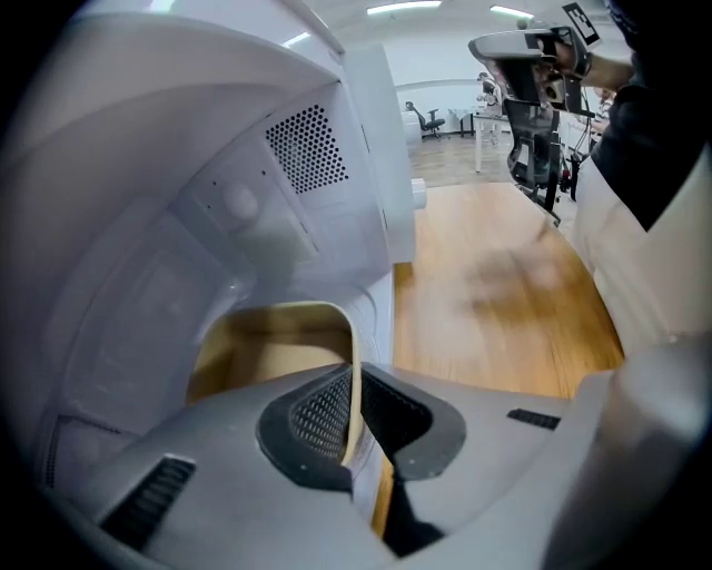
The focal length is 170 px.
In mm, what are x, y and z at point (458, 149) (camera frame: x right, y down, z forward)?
(2017, -2570, 2413)

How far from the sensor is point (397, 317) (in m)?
0.211

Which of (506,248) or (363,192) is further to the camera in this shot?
(506,248)

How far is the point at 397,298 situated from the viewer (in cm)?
22.6

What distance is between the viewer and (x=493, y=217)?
0.252 meters

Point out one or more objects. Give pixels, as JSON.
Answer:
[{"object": "food container", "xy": [268, 351]}]

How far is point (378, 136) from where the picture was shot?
11.7 cm

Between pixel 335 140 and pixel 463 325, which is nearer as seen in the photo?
pixel 335 140

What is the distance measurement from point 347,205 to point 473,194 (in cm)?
34.9

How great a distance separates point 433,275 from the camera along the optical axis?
0.749ft

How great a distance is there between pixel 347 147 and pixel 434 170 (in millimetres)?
2775

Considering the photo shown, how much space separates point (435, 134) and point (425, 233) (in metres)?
5.028

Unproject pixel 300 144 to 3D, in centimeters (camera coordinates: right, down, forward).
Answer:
(-4.0, -10.7, 10.4)

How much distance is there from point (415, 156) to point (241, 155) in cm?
365.8

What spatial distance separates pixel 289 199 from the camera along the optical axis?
0.145 metres

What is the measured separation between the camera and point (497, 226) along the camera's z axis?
0.238 metres

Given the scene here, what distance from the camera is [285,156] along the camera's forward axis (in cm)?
11.2

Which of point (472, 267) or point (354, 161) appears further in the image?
point (472, 267)
